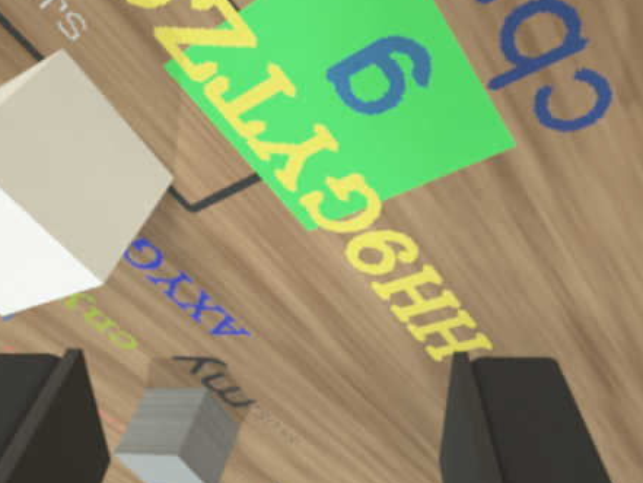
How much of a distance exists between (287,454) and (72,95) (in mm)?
140

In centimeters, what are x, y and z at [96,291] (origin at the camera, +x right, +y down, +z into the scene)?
(-6.0, 1.4, 17.3)

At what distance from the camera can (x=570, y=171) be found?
110mm

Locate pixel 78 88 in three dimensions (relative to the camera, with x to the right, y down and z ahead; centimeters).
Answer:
(-4.5, -2.8, 12.2)

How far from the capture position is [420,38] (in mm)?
102

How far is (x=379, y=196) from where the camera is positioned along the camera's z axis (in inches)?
4.94

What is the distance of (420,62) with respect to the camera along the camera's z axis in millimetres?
104

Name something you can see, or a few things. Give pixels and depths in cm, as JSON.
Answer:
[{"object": "cube", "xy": [178, 441], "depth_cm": 18.2}, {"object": "block", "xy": [31, 188], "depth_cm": 10.8}]

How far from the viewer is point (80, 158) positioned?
0.388 feet

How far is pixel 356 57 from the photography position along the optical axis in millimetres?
107

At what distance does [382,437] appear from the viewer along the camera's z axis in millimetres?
189

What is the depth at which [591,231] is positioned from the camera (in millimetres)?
118
